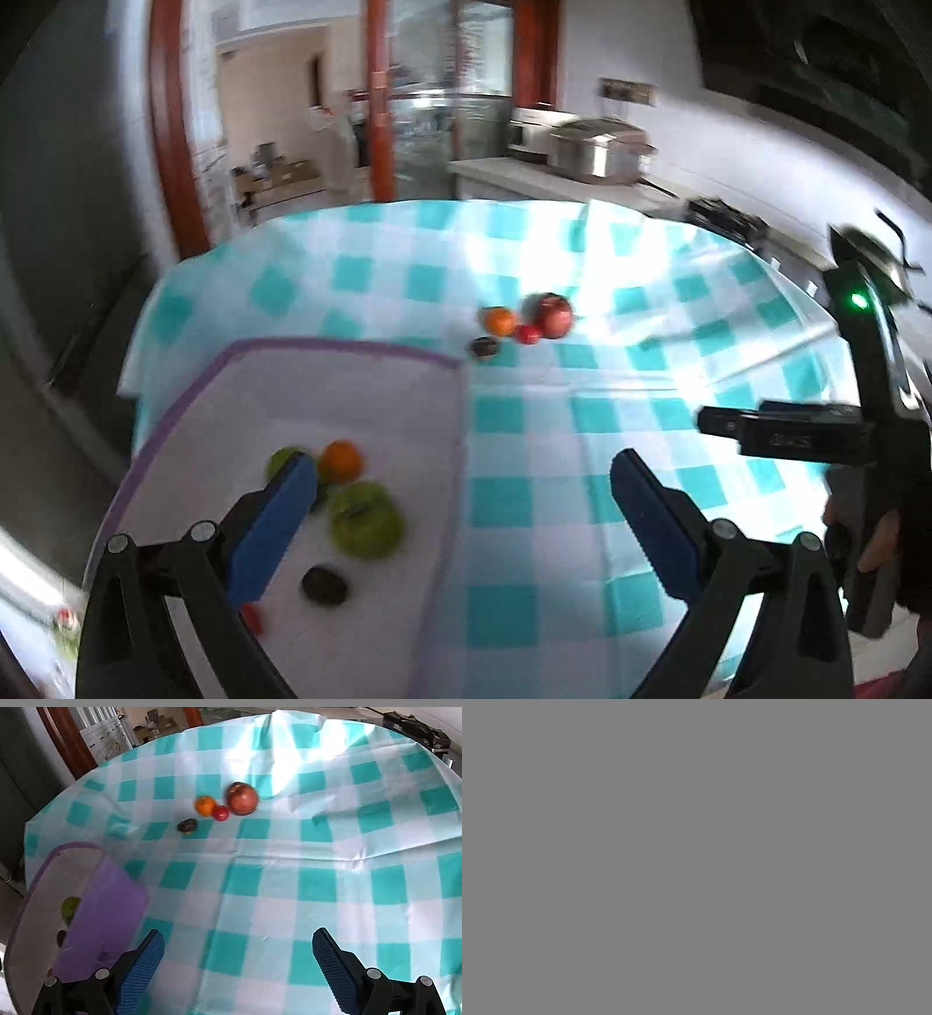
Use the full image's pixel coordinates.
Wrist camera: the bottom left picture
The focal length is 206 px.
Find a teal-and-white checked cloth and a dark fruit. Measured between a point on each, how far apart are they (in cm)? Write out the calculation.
Teal-and-white checked cloth: at (305, 889), depth ≈ 27.9 cm
Dark fruit: at (186, 826), depth ≈ 38.1 cm
Offset in the image plane ≈ 22.6 cm
Depth offset = 38.1 - 27.9 = 10.2 cm
Distance = √(offset in the image plane² + depth offset²) = √(22.6² + 10.2²) = 24.8 cm
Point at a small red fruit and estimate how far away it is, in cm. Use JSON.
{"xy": [220, 813], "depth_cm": 38.4}
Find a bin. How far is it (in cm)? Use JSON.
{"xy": [104, 903], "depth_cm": 22.8}
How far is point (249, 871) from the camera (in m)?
0.315
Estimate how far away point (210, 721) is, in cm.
125.6
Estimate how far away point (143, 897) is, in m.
0.309
